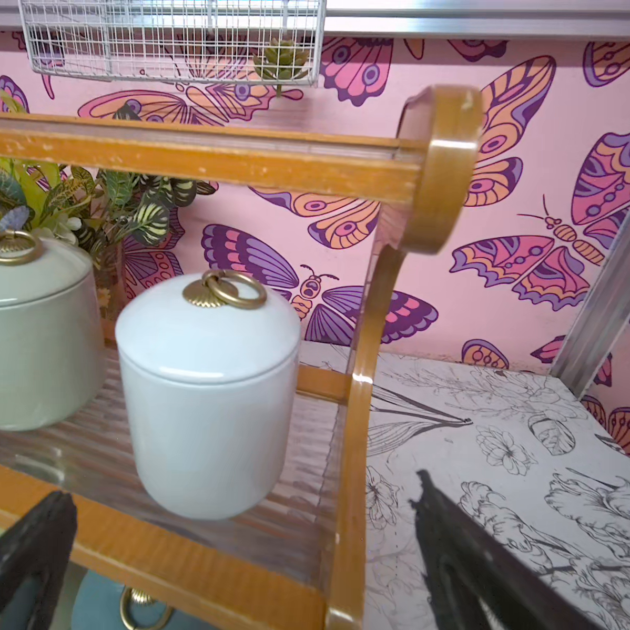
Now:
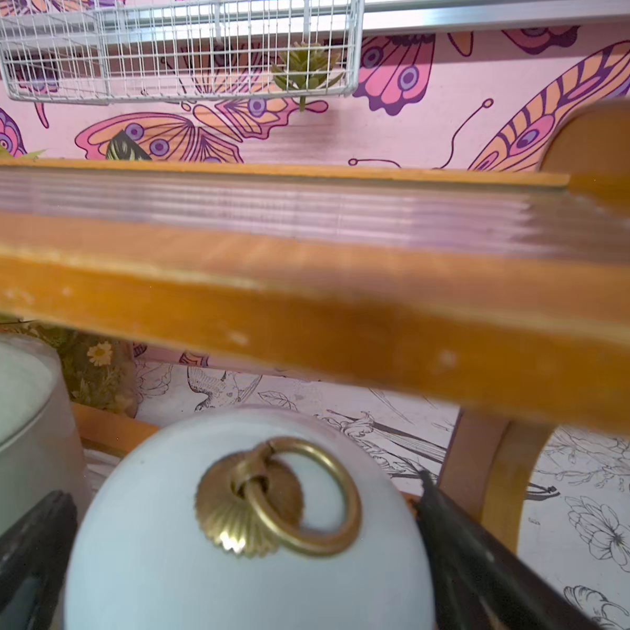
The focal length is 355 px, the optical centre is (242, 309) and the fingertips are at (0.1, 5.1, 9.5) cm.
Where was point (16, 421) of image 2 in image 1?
[70, 279]
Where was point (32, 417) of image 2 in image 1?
[79, 280]
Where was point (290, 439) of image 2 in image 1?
[231, 273]
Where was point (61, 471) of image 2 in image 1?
[89, 349]
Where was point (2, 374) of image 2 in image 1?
[58, 254]
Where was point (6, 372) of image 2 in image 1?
[59, 253]
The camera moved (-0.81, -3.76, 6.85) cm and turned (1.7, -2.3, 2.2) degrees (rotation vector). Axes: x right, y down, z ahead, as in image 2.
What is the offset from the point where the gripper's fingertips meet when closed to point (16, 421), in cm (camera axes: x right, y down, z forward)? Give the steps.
Same point in image 1: (70, 279)
Lens distortion: small, but non-square pixels can throw off triangulation
Depth ~ 10.9 cm
Right of the camera ~ -7.0 cm
Down from the camera ~ 3.2 cm
Offset = (right, down, depth) - fingertips = (-7.0, 3.2, 10.9) - (0.1, 5.1, 9.5) = (-7.1, -1.9, 1.4) cm
Would the fingertips close on that exact spot? no
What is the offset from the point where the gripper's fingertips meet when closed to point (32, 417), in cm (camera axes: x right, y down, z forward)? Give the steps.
Same point in image 1: (79, 280)
Lens distortion: small, but non-square pixels can throw off triangulation
Depth ~ 11.4 cm
Right of the camera ~ -6.7 cm
Down from the camera ~ 3.2 cm
Offset = (right, down, depth) - fingertips = (-6.7, 3.2, 11.4) - (0.1, 5.1, 9.5) = (-6.8, -1.9, 1.9) cm
Would the fingertips close on that exact spot? no
